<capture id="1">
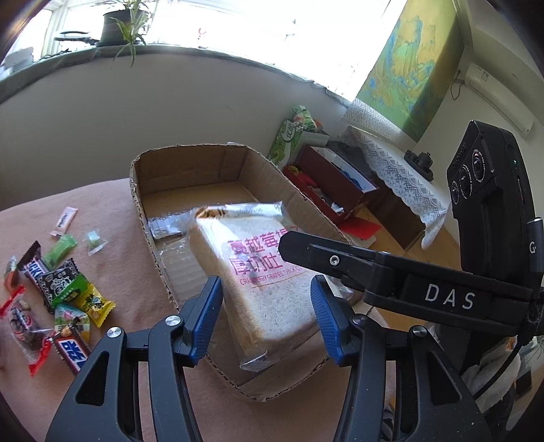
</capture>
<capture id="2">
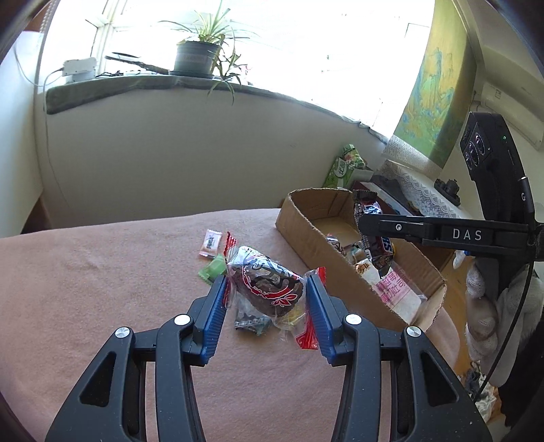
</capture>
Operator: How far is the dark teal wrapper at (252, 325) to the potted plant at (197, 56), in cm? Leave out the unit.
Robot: 64
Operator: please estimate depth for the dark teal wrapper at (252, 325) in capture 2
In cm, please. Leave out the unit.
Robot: 18
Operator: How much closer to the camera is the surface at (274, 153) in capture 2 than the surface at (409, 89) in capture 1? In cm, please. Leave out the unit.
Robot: 20
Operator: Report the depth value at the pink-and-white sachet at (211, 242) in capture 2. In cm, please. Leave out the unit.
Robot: 26
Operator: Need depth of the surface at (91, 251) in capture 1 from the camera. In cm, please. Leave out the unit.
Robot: 15
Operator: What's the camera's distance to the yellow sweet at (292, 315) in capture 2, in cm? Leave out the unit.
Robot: 11
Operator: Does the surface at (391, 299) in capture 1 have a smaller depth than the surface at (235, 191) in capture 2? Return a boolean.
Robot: True
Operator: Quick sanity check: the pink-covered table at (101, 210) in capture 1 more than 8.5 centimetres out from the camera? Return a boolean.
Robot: True
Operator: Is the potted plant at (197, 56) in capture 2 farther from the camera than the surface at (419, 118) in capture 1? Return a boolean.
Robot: False
